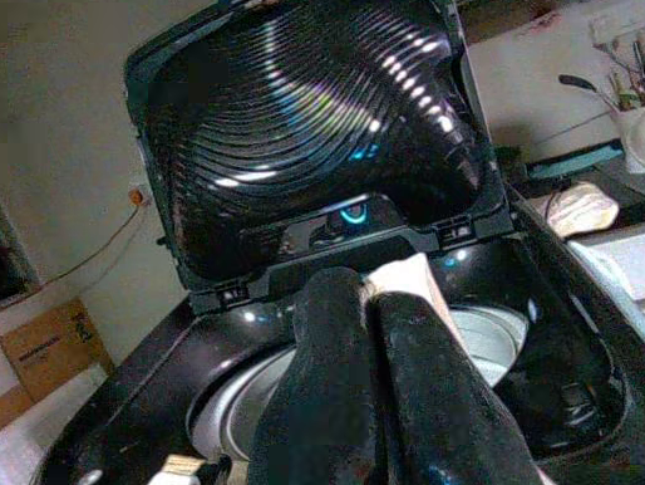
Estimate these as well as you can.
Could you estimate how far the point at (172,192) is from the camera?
Looks like 73.9 cm.

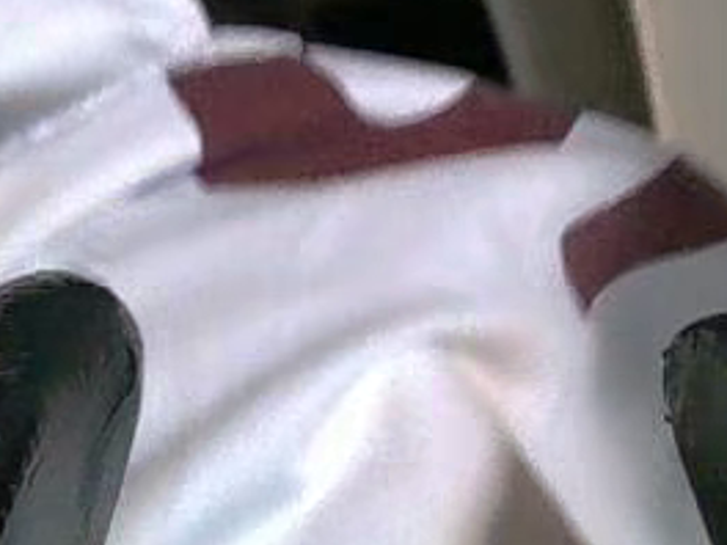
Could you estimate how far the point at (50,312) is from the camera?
Looks like 9.5 cm.

